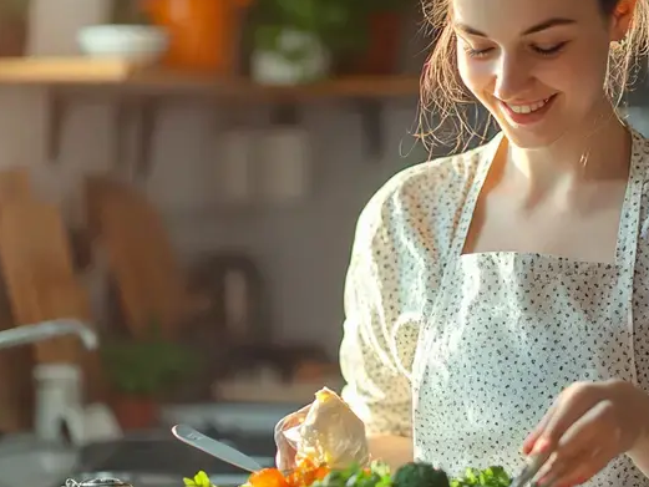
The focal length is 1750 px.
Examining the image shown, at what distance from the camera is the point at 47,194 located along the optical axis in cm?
354

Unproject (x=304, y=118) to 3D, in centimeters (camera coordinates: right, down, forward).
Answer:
(-5, -29, 414)

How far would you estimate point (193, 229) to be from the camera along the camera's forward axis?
3969mm

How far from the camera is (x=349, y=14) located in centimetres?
380

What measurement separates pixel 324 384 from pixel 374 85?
0.66 m

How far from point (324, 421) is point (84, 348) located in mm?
1934

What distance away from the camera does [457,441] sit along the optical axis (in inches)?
72.9

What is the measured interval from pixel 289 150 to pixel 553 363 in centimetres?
225

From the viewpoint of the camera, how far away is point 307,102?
4.12 meters

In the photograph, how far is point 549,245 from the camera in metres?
1.88

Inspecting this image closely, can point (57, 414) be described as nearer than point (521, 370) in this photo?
No

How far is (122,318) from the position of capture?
3719 millimetres

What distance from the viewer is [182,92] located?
385 cm

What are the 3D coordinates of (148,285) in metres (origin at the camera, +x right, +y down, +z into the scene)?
(-0.37, 0.09, 3.76)

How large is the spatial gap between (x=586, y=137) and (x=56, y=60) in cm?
153

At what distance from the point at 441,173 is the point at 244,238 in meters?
2.15

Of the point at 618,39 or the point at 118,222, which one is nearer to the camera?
the point at 618,39

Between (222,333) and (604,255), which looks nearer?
(604,255)

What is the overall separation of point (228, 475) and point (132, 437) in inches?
11.7

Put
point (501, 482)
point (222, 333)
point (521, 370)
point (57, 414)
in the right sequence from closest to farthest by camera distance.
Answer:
point (501, 482) < point (521, 370) < point (57, 414) < point (222, 333)

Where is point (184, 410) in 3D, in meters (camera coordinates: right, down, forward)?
(-0.29, 0.35, 3.67)

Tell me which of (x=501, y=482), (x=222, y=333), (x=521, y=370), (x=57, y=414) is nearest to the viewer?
(x=501, y=482)

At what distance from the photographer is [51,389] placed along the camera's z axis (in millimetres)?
3317
